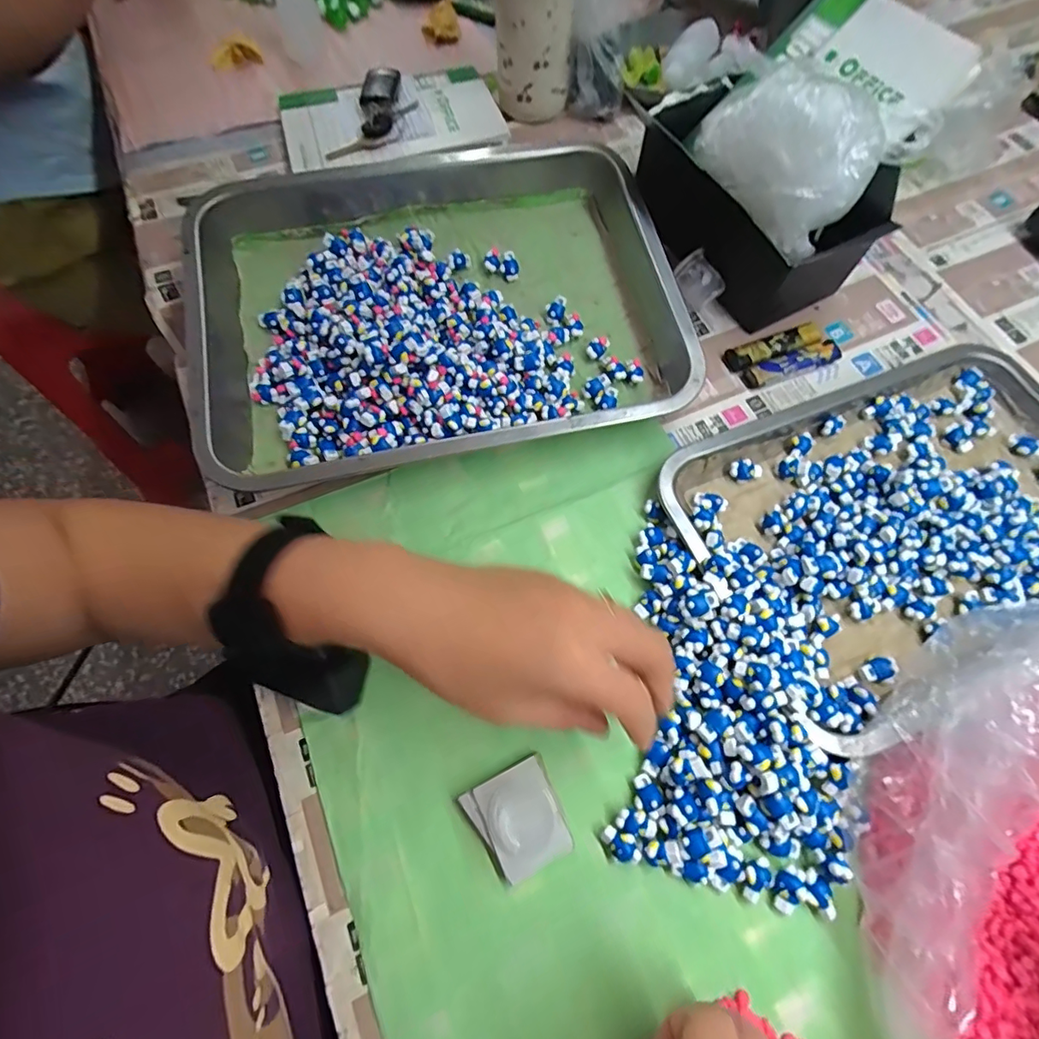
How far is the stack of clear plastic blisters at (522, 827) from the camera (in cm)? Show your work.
Endpoints: (495, 775), (546, 866)
Real span: about 5.6 cm
Span in the image = sqrt((546 - 495)^2 + (866 - 775)^2) = 104 px
Focal length: about 510 px
Depth = focal length * real span / span in the image = 510 * 5.6 / 104 = 27.5 cm
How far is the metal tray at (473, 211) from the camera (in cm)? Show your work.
Endpoints: (186, 349), (667, 258)
Real span: about 37.6 cm
Span in the image = sqrt((667 - 186)^2 + (349 - 258)^2) = 490 px
Depth = focal length * real span / span in the image = 510 * 37.6 / 490 = 39.1 cm
